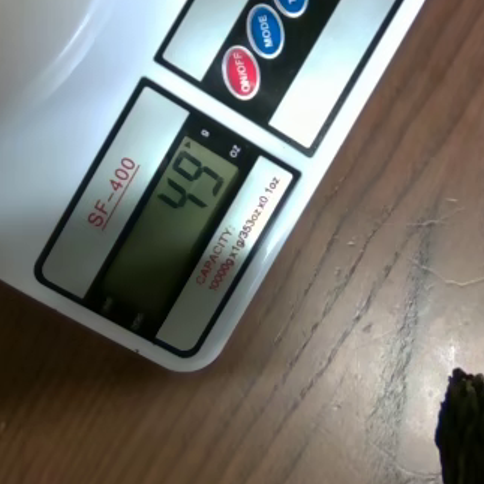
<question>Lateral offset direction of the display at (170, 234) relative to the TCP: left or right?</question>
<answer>left</answer>
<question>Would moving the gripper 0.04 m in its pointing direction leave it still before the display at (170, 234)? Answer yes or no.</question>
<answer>Yes</answer>
